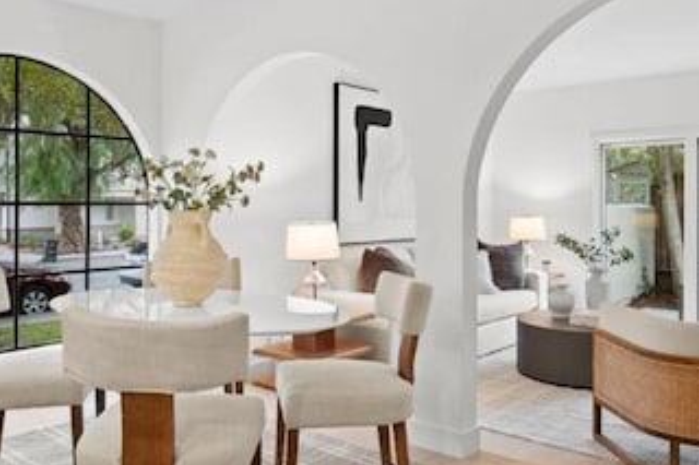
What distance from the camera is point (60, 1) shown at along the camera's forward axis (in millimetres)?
4460

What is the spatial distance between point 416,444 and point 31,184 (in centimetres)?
308

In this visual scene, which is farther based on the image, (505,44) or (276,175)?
(276,175)

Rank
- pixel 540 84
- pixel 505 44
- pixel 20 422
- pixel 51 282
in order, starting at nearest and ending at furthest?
pixel 505 44 < pixel 20 422 < pixel 51 282 < pixel 540 84

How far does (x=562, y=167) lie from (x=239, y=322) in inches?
238

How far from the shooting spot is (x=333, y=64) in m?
5.37

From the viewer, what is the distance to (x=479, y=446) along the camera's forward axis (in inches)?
136

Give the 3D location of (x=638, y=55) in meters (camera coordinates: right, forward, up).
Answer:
(2.49, 5.67, 1.53)

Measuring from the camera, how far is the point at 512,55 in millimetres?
3045

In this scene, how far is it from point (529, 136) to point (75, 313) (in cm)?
640

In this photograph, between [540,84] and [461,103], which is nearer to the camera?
[461,103]

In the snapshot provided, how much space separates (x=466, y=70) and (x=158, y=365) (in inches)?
80.7

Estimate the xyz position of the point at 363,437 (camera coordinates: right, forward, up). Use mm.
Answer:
(77, 3602, -1073)

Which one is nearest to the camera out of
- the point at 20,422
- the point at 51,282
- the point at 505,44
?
the point at 505,44

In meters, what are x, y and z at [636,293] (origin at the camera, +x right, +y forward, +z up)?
(3.05, 7.13, -0.64)

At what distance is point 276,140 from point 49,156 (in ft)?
5.30

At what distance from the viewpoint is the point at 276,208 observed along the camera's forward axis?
5246mm

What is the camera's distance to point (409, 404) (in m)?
2.71

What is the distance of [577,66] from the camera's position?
615cm

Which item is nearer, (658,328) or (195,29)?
(658,328)

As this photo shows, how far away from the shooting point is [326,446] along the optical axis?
3.47 meters

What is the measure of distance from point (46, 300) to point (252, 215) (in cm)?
154

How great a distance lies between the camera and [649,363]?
3.13 meters
